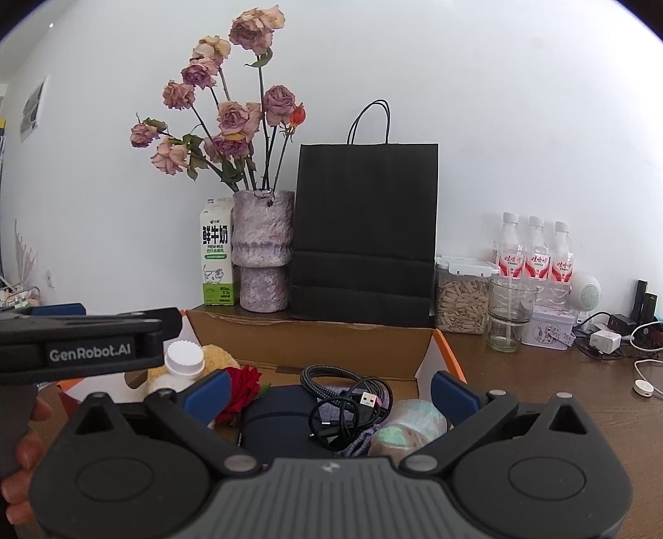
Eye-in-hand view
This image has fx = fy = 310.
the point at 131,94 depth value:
68 cm
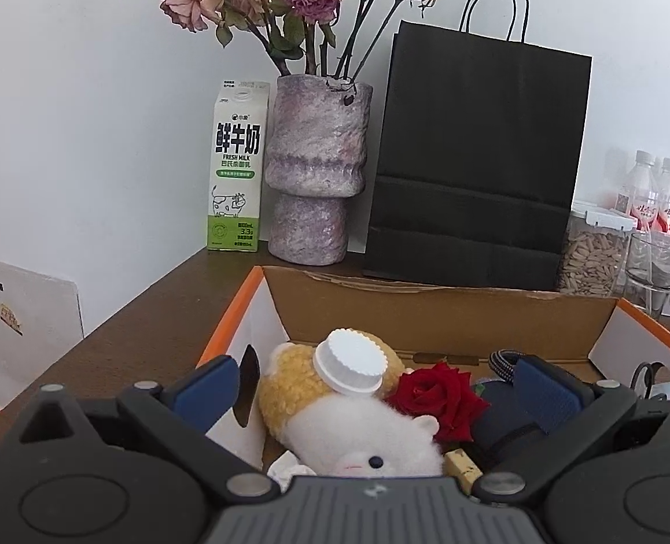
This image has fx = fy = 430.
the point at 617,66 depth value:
51 cm
